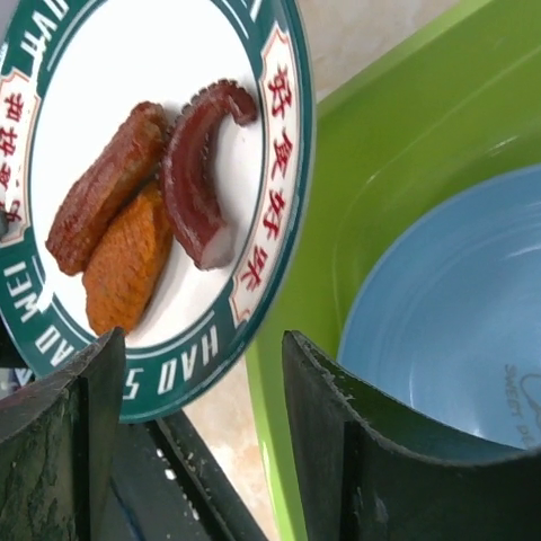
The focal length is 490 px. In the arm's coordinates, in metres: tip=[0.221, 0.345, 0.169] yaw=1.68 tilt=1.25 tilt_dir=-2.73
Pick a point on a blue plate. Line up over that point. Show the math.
Blue plate: at (520, 326)
Where the gripper would land: (219, 343)
Error right in the image ≈ 0.060 m
Error up in the image ≈ 0.016 m
Image right, in the arm's axes = (cos(yaw), sin(yaw)) = (cos(1.68), sin(1.68)) = (-0.109, 0.994)
Image up, in the arm's axes = (-sin(yaw), cos(yaw)) = (-0.994, -0.109)
Move = error right * image right + error up * image up = 0.060 * (-0.109, 0.994) + 0.016 * (-0.994, -0.109) = (-0.022, 0.058) m
New position = tip + move = (0.221, 0.345) + (-0.022, 0.058) = (0.199, 0.403) m
Length of the move = sqrt((-0.022)^2 + 0.058^2) = 0.062 m
Lined up already (within 0.02 m)? 0.062 >= 0.02, so no
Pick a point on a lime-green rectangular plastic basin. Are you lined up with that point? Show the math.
Lime-green rectangular plastic basin: at (530, 81)
Where the gripper would land: (219, 343)
Error right in the image ≈ 0.085 m
Error up in the image ≈ 0.120 m
Image right, in the arm's axes = (cos(yaw), sin(yaw)) = (cos(1.68), sin(1.68)) = (-0.109, 0.994)
Image up, in the arm's axes = (-sin(yaw), cos(yaw)) = (-0.994, -0.109)
Move = error right * image right + error up * image up = 0.085 * (-0.109, 0.994) + 0.120 * (-0.994, -0.109) = (-0.129, 0.071) m
New position = tip + move = (0.221, 0.345) + (-0.129, 0.071) = (0.092, 0.416) m
Length of the move = sqrt((-0.129)^2 + 0.071^2) = 0.147 m
Lined up (within 0.02 m)? 0.147 >= 0.02, so no
